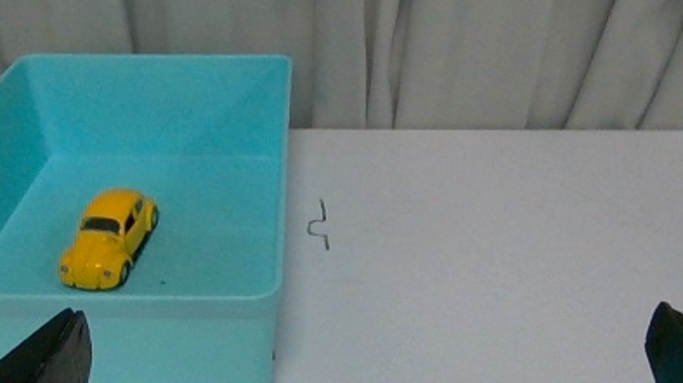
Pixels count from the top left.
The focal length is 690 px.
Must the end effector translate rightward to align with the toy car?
No.

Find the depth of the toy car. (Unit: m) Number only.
0.478

